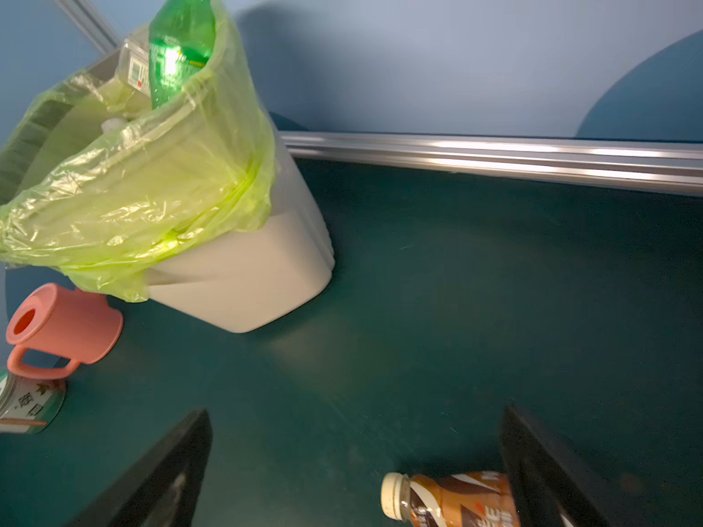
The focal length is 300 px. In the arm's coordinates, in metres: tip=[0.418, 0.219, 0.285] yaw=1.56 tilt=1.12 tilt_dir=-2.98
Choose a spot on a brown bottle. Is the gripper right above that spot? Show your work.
Brown bottle: pixel (449, 508)
Where the gripper would land: (432, 467)
Gap right in the image ≈ 0.013 m
Gap up in the image ≈ -0.028 m
Image right, in the arm's axes = (cos(yaw), sin(yaw)) = (cos(1.56), sin(1.56)) = (0.011, 1.000)
Image up, in the arm's axes = (-sin(yaw), cos(yaw)) = (-1.000, 0.011)
Move = gap right × image right + gap up × image up = 0.013 × (0.011, 1.000) + (-0.028) × (-1.000, 0.011) = (0.028, 0.013) m
Goal = tip + move = (0.418, 0.219) + (0.028, 0.013) = (0.446, 0.232) m
Length of the move = √(0.028² + 0.013²) = 0.031 m
Lined up (within 0.02 m)? 0.031 ≥ 0.02, so no
